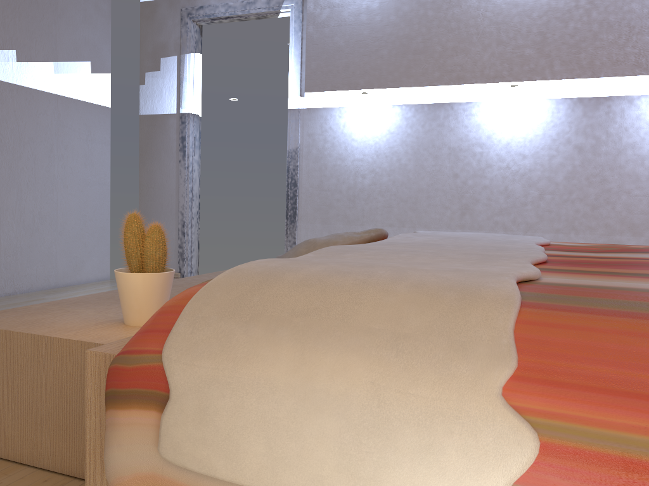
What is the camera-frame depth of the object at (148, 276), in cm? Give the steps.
Opposite edges: (154, 223), (134, 326)
Physical span across the line of sight ≈ 26.1 cm
Span in pixels = √((154 − 134)² + (326 − 223)²) = 105 px
Focal length ≈ 560 px
Distance from the camera = focal length × physical span ÷ span in pixels = 560 × 26.1 ÷ 105 = 139.2 cm
